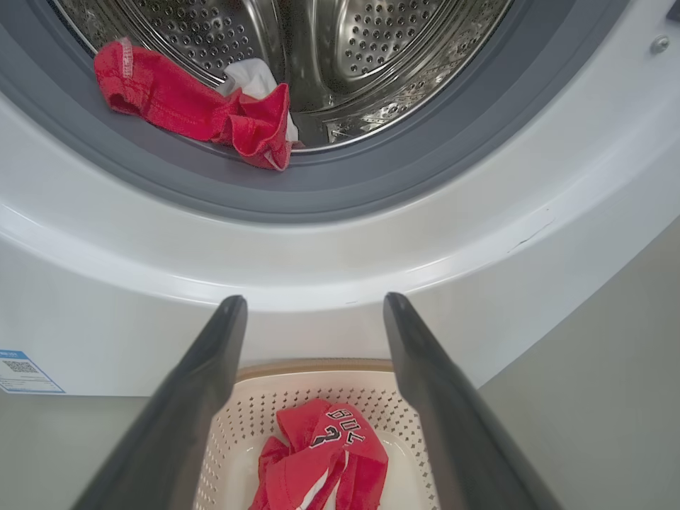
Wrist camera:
What's the camera's distance to the spot at [354, 49]?
The estimated depth of the spot at [354, 49] from the camera is 17.8 inches.
Looking at this photo, is the spot at [159, 147] farther from the camera than the spot at [394, 413]?
No.
Of the spot at [457, 428] and the spot at [264, 215], which lies nearer to the camera?
When the spot at [457, 428] and the spot at [264, 215] are compared by distance to the camera, the closer is the spot at [457, 428].
